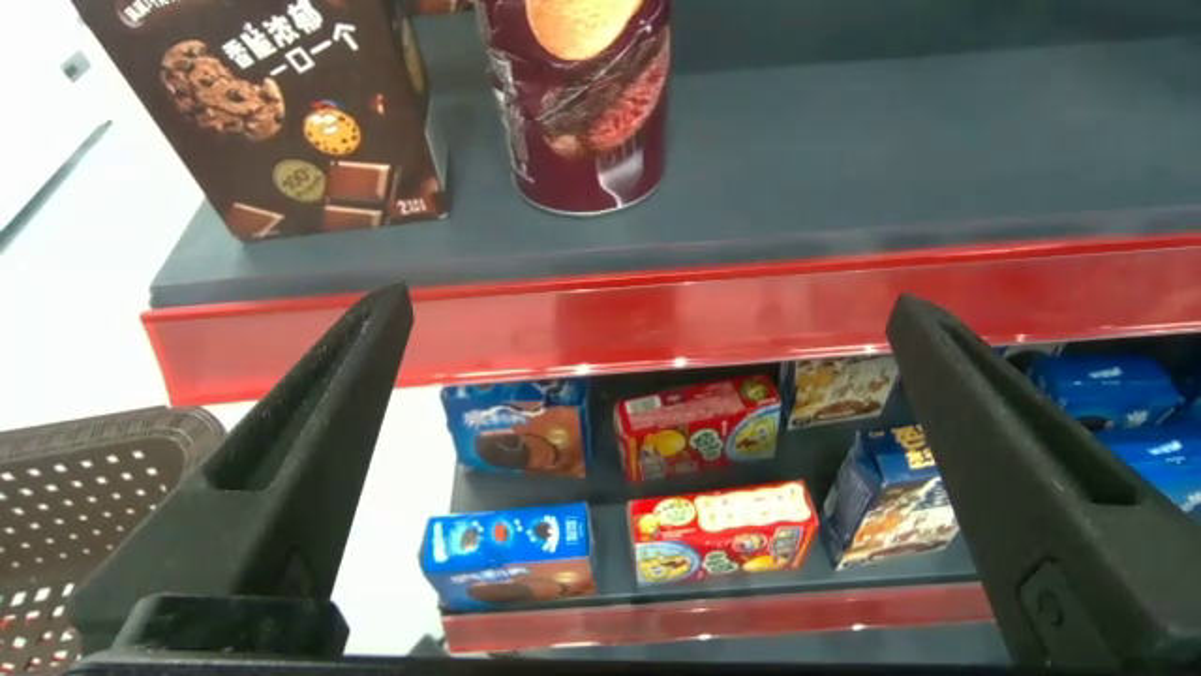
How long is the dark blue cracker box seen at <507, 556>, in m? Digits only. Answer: 0.136
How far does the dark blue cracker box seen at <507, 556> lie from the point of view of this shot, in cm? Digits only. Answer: 49.3
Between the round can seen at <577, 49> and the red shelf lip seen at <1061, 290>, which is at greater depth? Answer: red shelf lip
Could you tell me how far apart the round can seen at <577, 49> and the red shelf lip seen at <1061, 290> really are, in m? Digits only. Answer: 0.203
